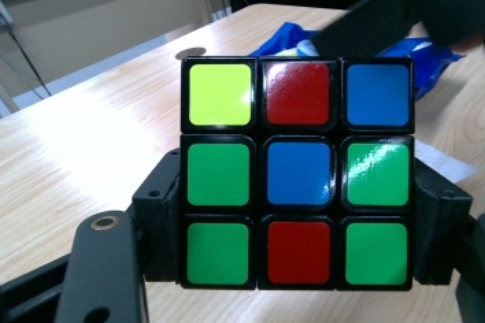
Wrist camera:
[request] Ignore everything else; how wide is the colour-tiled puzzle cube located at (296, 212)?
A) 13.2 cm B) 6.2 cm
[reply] B) 6.2 cm
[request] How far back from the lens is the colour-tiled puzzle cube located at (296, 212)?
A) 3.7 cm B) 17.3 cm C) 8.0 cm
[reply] C) 8.0 cm
